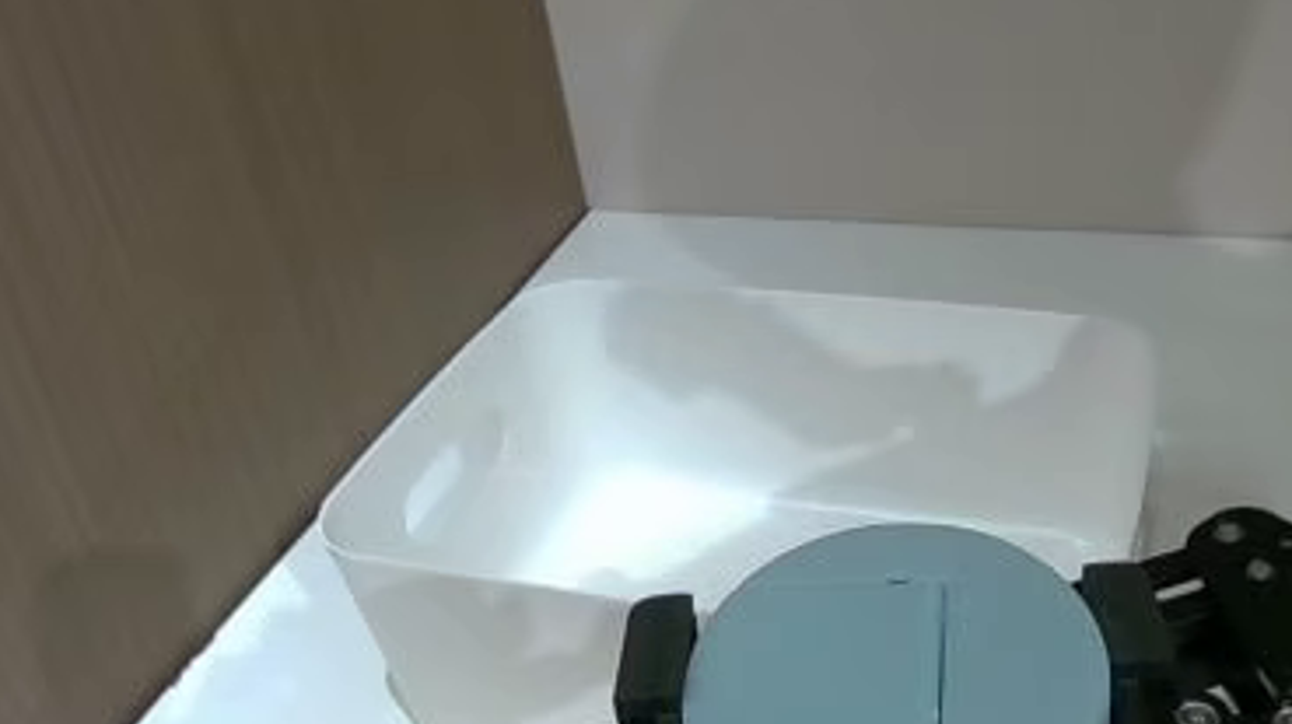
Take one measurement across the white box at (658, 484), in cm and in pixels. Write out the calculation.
Real span ≈ 32.3 cm
Edges: (354, 595), (1111, 321)
Apparent span = √((1111 - 354)² + (595 - 321)²) = 805 px
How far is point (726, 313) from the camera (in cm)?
63.7
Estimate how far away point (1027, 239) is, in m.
0.884
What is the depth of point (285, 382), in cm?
68.0
